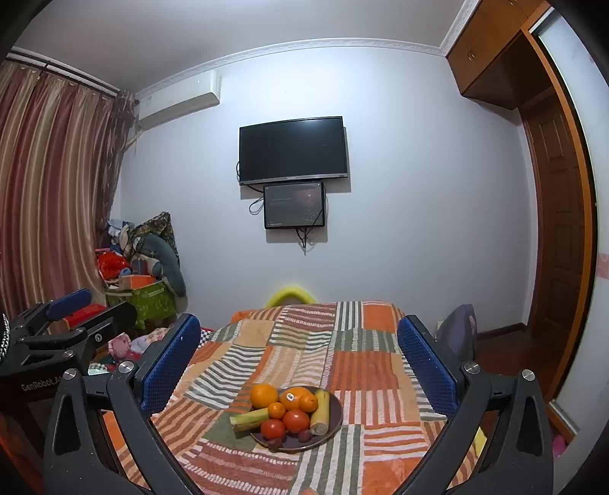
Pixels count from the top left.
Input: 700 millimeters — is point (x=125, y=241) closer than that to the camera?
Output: nope
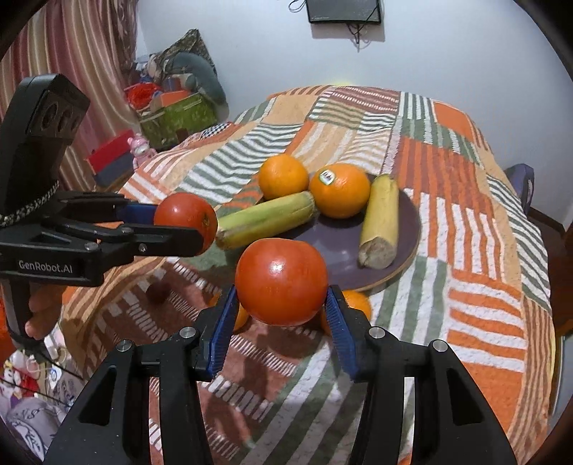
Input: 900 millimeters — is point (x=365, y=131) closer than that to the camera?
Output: yep
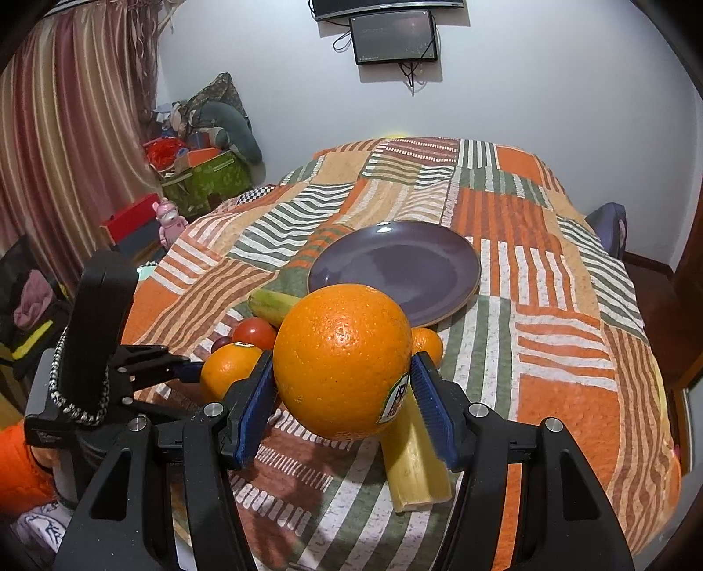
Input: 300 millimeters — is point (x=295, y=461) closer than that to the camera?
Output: yep
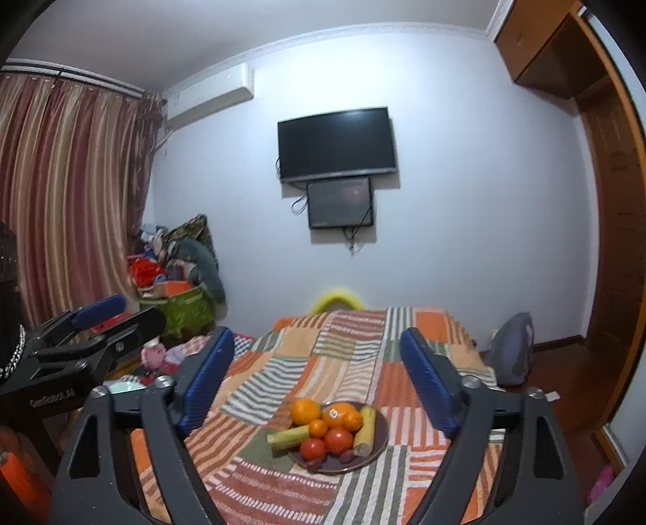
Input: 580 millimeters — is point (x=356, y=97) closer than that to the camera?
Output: nope
